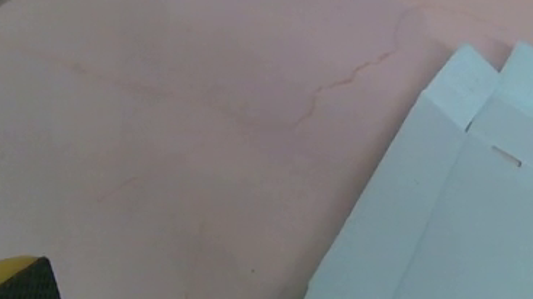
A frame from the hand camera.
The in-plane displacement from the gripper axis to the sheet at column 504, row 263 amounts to 8.9 cm right and 14.8 cm down.
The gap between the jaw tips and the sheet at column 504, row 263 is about 23.3 cm.
